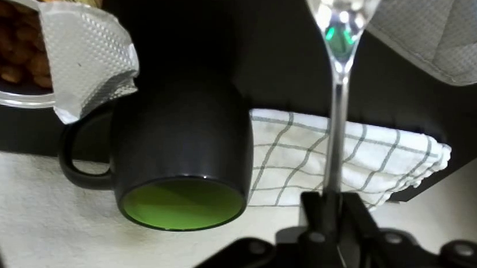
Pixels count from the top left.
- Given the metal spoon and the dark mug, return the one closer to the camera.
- The metal spoon
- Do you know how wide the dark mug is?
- 13.4cm
